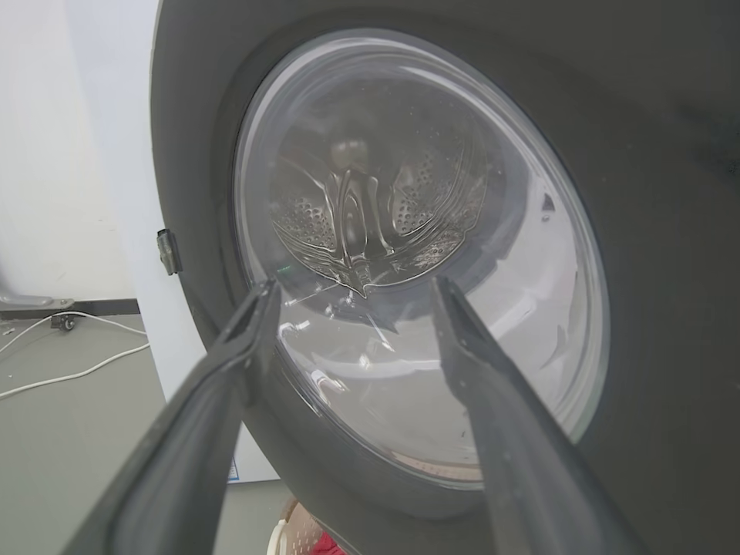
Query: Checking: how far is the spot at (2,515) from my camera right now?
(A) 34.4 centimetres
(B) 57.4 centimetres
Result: B
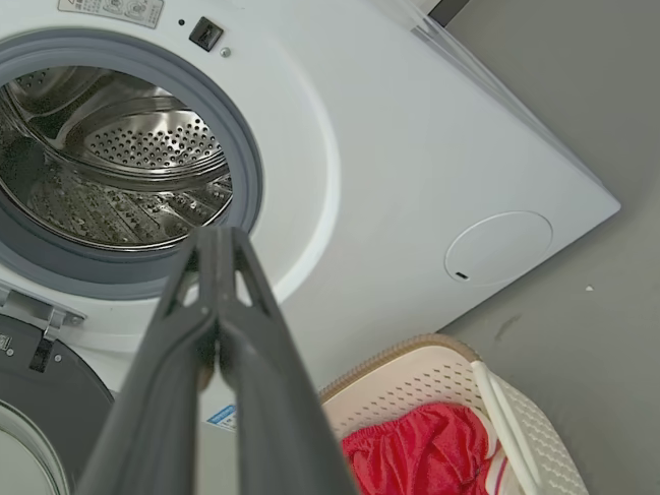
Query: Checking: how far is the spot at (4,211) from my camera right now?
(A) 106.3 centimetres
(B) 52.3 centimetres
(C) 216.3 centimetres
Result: B
